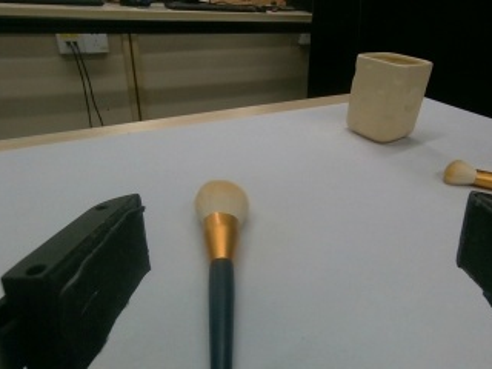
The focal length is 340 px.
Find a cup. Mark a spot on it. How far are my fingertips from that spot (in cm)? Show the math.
Where the fingertips would meet: at (297, 206), depth ≈ 11.4 cm
Cup: at (392, 74), depth ≈ 42.1 cm
Ahead = object depth − fingertip depth = 42.1 − 11.4 = 30.7 cm
Right of the fingertips ≈ 14.7 cm
Down from the fingertips ≈ -14.7 cm
Distance = √(ahead² + right² + down²) = √(30.7² + 14.7² + (-14.7)²) = 37.1 cm
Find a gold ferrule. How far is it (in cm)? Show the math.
Position in the image: (220, 222)
Edge pixels: (205, 236), (237, 236)
Apparent span = 237 − 205 = 32 px
Physical span ≈ 2.4 cm
Depth = focal length × physical span / apparent span = 340 × 2.4 / 32 = 25.5 cm
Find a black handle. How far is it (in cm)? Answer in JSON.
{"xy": [222, 279], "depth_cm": 21.4}
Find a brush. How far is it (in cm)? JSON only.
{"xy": [462, 174], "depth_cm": 37.4}
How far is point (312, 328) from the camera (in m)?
0.21
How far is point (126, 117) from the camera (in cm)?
149.4
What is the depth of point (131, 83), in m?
1.44
